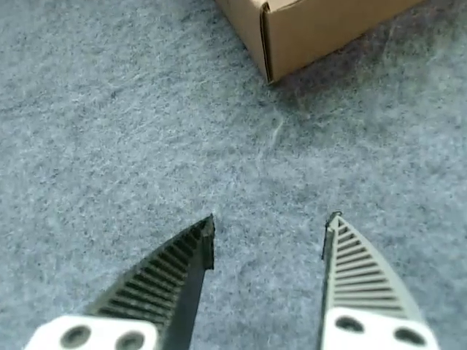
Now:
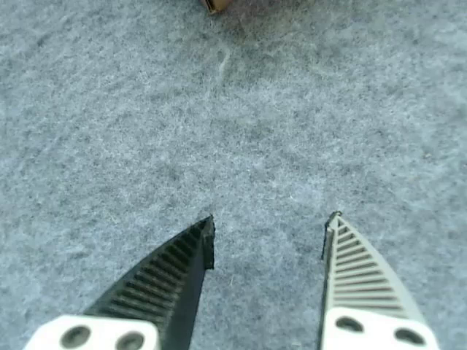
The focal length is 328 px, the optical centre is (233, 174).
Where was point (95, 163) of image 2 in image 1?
[149, 208]
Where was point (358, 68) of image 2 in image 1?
[403, 146]
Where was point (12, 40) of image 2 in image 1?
[88, 90]
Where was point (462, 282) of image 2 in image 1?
out of view
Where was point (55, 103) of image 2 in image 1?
[119, 149]
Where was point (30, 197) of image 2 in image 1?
[85, 232]
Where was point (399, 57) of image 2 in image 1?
[442, 140]
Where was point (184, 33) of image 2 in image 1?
[242, 99]
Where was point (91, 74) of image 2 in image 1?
[155, 127]
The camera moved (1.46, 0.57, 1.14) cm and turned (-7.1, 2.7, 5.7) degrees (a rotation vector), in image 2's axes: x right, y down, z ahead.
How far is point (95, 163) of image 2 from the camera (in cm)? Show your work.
In image 1: (149, 208)
Lens distortion: small
With the camera's turn undone = (149, 208) rotated by (7.1, -2.7, -5.7) degrees = (135, 176)
Disparity in x = 135 − 95 = 40 px
Pixels from centre = 135 − 233 = -98 px
Depth = (focal length × move right − pixels from centre × move ahead) ÷ disparity = (328 × 1.46 − (-98) × 1.14) ÷ 40 = (478.88 − (-111.72)) ÷ 40 = 590.6 ÷ 40 = 14.8 cm
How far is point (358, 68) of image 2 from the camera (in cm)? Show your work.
In image 1: (403, 146)
Lens distortion: small
With the camera's turn undone = (403, 146) rotated by (7.1, -2.7, -5.7) degrees = (382, 89)
Disparity in x = 382 − 358 = 24 px
Pixels from centre = 382 − 233 = 149 px
Depth = (focal length × move right − pixels from centre × move ahead) ÷ disparity = (328 × 1.46 − 149 × 1.14) ÷ 24 = (478.88 − 169.86) ÷ 24 = 309.02 ÷ 24 = 12.9 cm
